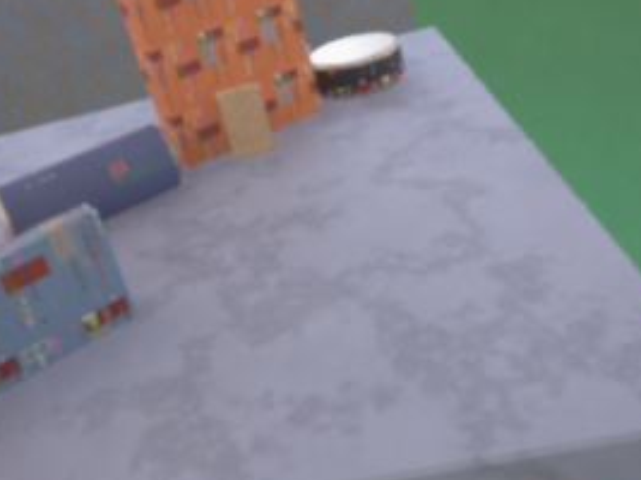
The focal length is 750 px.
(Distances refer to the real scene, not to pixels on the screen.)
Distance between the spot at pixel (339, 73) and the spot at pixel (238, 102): 12cm
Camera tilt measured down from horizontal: 28°
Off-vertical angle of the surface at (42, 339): 0°
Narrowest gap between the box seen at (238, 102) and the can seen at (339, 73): 9cm
